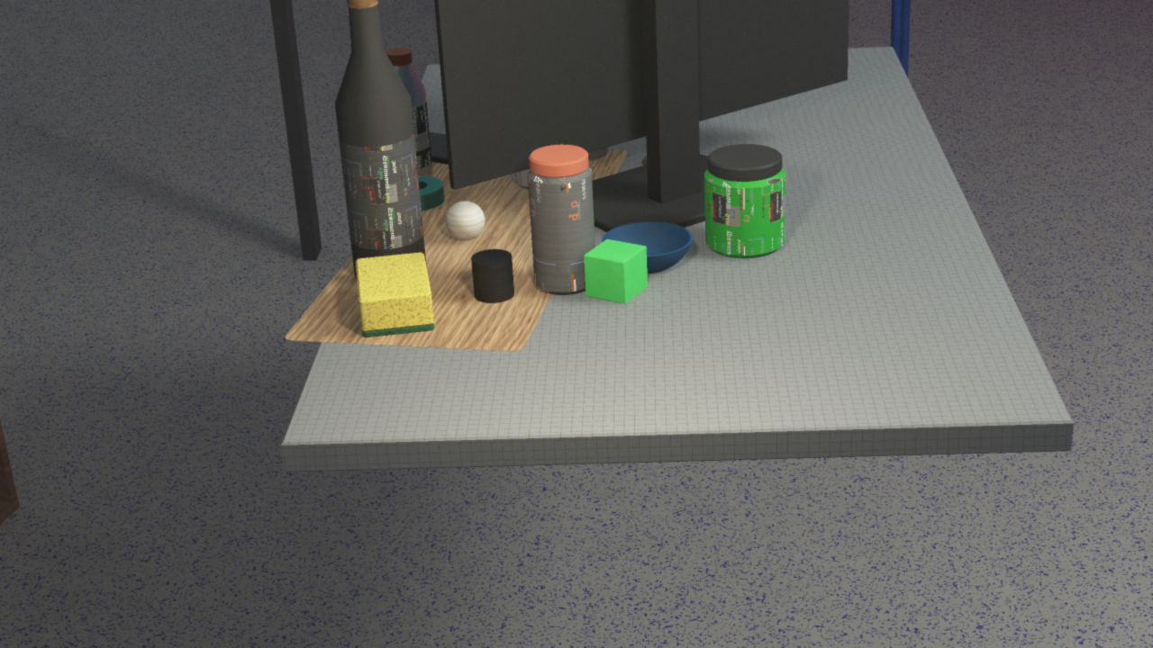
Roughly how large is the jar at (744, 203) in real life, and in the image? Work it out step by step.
Actual span ≈ 11.9 cm
Opposite edges: (744, 144), (744, 257)
Span in the image = 257 - 144 = 113 px
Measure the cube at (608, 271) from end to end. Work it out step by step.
Actual span ≈ 6.1 cm
Opposite edges: (584, 272), (645, 270)
Span in the image = √((645 - 584)² + (272 - 270)²) = 61 px
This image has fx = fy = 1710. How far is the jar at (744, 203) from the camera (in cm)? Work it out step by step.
Distance = focal length × actual span / span in the image = 1710 × 11.9 / 113 = 180.1 cm
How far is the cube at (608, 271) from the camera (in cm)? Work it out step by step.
Distance = focal length × actual span / span in the image = 1710 × 6.1 / 61 = 171.0 cm
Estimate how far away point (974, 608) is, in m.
2.487
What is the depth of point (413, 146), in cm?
172.9
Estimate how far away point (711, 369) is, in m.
1.551
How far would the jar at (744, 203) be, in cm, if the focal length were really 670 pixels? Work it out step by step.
Distance = focal length × actual span / span in the image = 670 × 11.9 / 113 = 70.6 cm
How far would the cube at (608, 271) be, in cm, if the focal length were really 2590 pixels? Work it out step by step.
Distance = focal length × actual span / span in the image = 2590 × 6.1 / 61 = 259.0 cm
